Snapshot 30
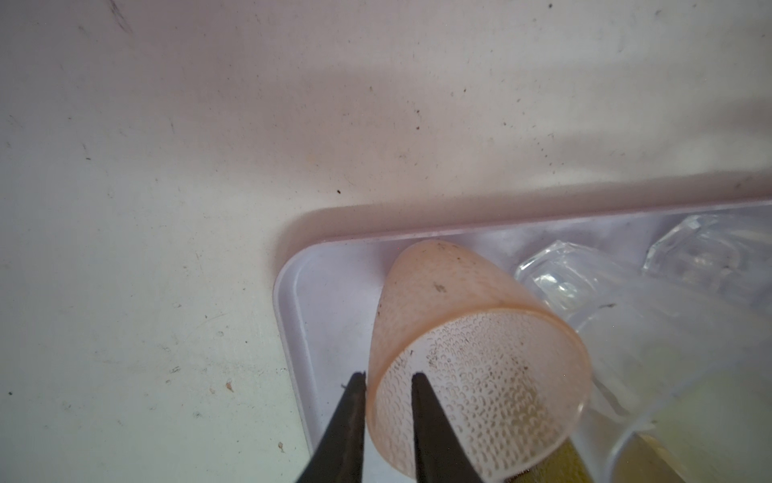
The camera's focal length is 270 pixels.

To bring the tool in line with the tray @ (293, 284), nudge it left.
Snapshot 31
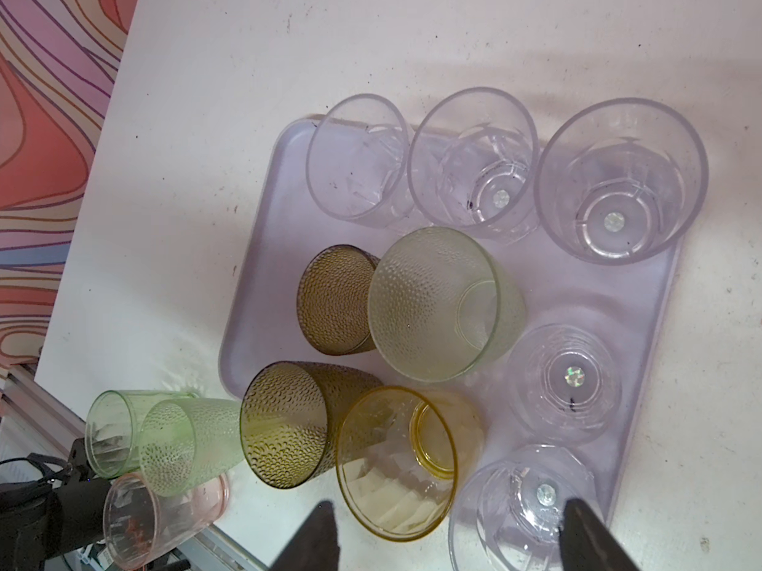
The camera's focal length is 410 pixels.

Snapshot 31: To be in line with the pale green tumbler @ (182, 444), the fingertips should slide 208 millimeters to the left.
